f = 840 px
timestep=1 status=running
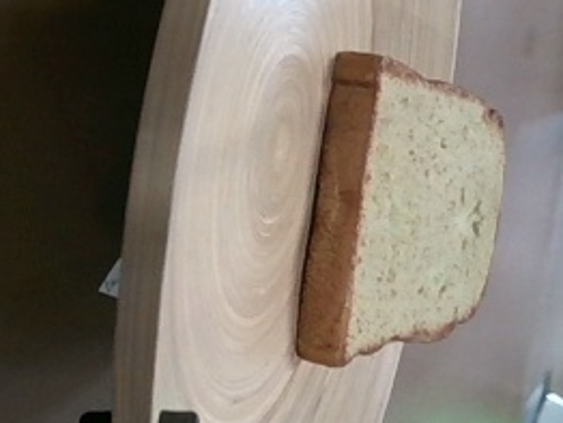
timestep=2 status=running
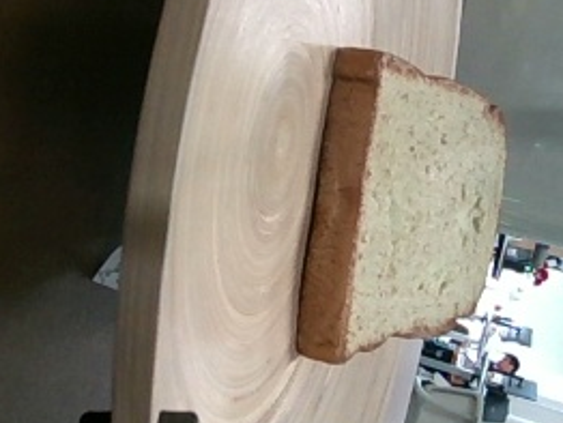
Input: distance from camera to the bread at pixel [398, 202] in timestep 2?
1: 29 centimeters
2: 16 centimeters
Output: 1
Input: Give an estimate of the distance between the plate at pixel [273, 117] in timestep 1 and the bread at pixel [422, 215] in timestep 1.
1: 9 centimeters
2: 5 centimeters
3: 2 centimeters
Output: 1
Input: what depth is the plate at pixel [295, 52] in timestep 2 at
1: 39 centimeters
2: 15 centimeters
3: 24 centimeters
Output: 3
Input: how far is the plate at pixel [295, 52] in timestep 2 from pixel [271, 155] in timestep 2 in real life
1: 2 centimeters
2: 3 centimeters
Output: 2
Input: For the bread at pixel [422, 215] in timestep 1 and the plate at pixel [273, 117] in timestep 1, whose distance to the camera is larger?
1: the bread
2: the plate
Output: 1
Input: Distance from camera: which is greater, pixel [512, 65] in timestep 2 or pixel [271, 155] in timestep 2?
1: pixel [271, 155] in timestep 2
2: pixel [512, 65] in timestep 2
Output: 2
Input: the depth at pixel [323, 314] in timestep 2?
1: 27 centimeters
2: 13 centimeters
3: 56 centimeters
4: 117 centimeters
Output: 1
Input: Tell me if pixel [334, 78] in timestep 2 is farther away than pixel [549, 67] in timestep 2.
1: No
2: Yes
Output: 1
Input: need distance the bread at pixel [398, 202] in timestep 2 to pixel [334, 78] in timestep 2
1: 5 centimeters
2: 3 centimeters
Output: 1
